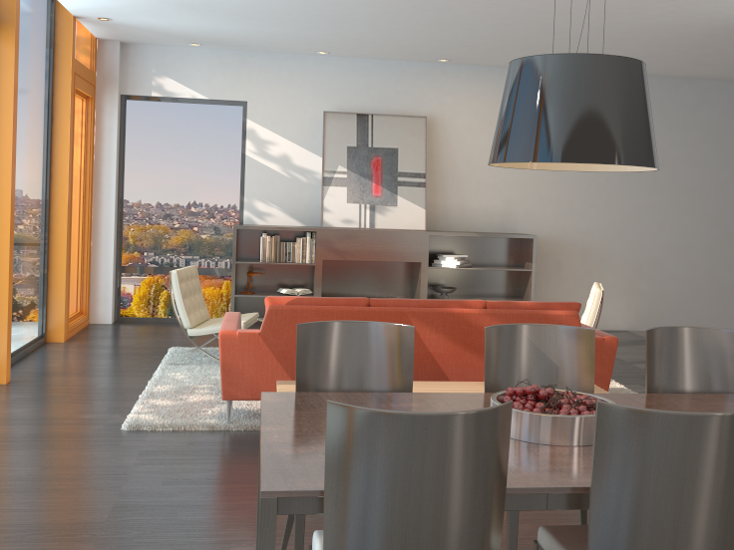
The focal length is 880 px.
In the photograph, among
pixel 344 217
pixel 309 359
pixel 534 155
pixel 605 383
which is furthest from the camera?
pixel 344 217

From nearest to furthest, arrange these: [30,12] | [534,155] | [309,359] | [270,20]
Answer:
1. [534,155]
2. [309,359]
3. [30,12]
4. [270,20]

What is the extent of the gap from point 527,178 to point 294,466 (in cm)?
852

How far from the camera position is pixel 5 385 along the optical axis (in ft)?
22.1

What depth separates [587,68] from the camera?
2.69m

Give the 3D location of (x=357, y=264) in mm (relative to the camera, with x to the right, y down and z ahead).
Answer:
(-102, -118, 9757)

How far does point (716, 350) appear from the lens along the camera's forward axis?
3827 mm

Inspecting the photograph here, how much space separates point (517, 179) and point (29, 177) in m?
5.49

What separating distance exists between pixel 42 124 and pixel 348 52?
3400 millimetres

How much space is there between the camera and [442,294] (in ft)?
33.0

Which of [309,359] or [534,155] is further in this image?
[309,359]

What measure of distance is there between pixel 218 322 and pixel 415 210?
3.17 metres

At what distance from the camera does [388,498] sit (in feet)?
7.06

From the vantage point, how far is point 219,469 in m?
4.83

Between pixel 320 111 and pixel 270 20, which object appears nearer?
pixel 270 20

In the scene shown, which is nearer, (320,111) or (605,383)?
(605,383)

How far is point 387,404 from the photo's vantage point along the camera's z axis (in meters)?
3.32

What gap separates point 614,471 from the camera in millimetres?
2274

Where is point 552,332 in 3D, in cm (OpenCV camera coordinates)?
(79, 24, 376)

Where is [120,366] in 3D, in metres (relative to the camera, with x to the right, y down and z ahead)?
(-2.08, 0.77, 7.61)

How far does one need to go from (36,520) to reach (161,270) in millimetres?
6359

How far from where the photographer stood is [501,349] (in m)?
3.70

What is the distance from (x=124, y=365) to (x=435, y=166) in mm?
4491
